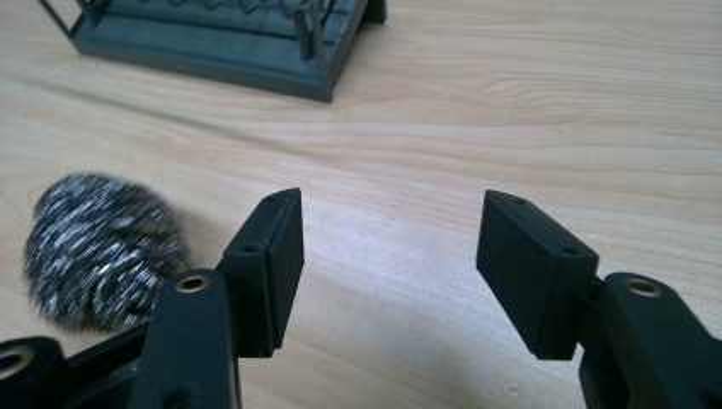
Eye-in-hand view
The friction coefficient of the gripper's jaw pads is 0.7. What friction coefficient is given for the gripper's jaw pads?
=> It is 0.7.
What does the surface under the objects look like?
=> It is a light surface with a wood-grain pattern.
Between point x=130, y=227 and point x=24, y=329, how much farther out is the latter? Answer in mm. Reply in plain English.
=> Just about 20 millimeters.
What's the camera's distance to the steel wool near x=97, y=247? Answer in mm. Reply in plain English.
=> I'd say 125 millimeters.
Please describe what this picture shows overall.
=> Two dark gripper jaws are held open over a pale wood-grain surface, with nothing between them. A silvery ball of steel wool sits at the left, and part of a dark rack-like object with a wavy wire is visible at the top left.
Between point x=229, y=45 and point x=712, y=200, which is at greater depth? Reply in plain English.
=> It's point x=229, y=45.
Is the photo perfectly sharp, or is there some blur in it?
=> There is some blur, most noticeably on the shiny scourer at the left.
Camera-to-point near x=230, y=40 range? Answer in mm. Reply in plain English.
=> That's 239 millimeters.
